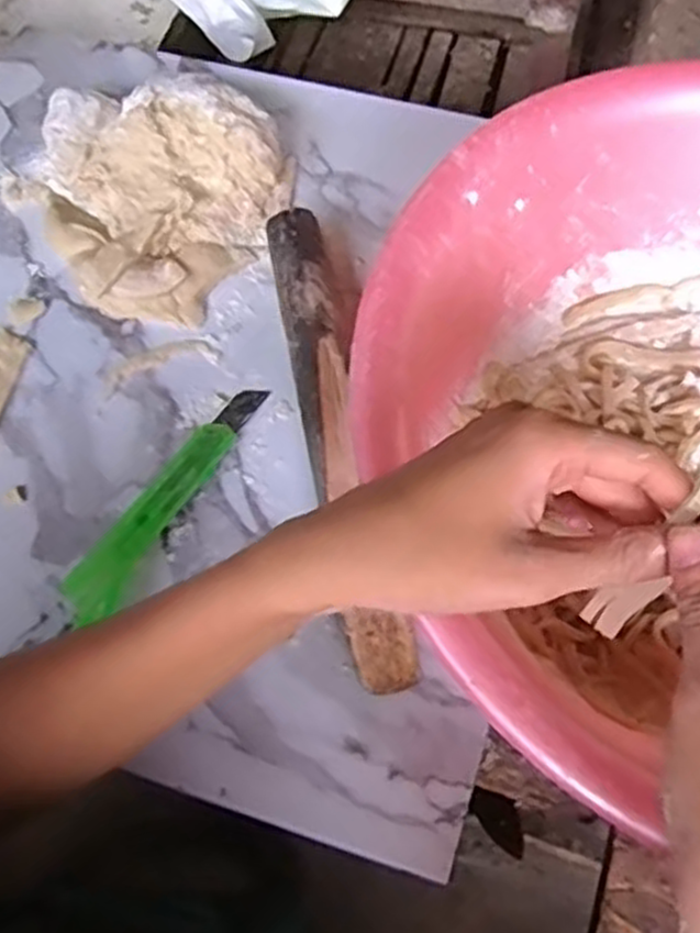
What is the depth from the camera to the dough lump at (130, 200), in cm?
54.3
